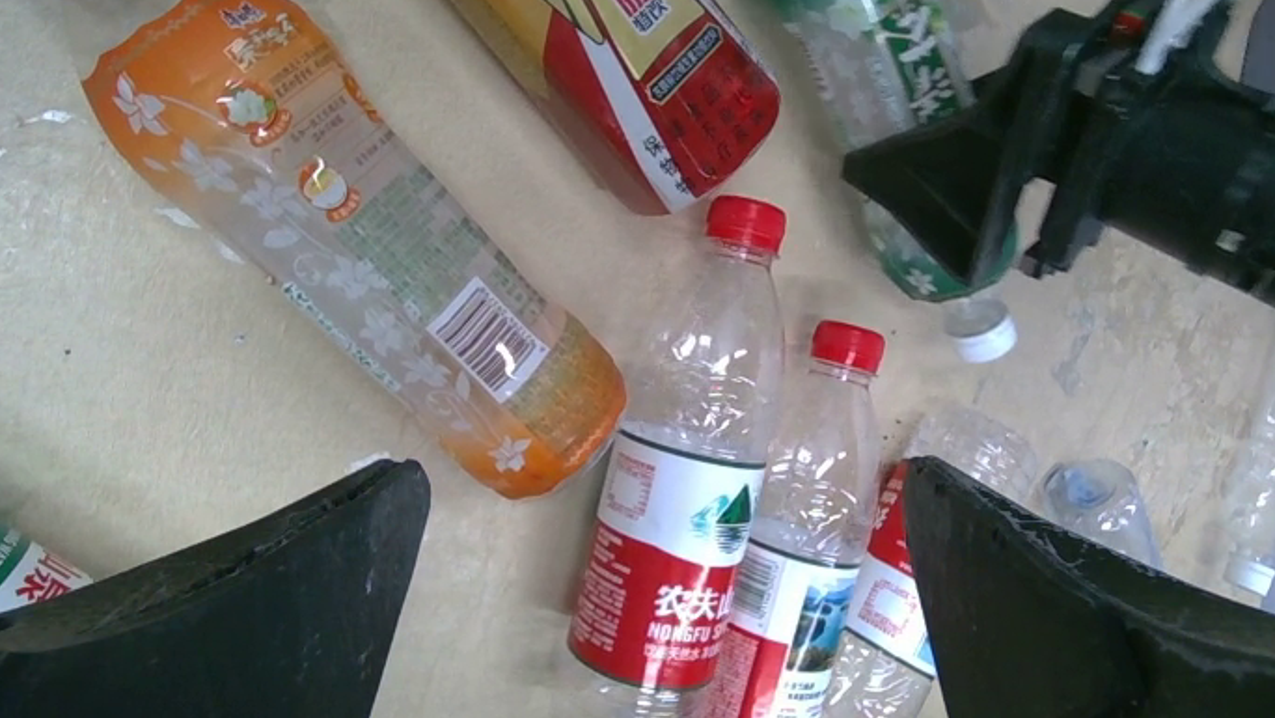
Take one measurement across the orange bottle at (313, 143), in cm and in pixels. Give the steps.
True span: about 5.8 cm
Edges: (220, 237), (365, 92)
Apparent span = sqrt((365 - 220)^2 + (237 - 92)^2) = 205 px
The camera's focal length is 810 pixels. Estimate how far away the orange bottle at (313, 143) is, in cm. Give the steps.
Depth = focal length * true span / apparent span = 810 * 5.8 / 205 = 22.9 cm
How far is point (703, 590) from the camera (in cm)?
30.6
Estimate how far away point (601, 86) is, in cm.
26.1
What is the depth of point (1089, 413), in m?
0.53
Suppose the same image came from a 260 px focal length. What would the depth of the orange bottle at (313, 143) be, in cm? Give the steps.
Depth = focal length * true span / apparent span = 260 * 5.8 / 205 = 7.4 cm
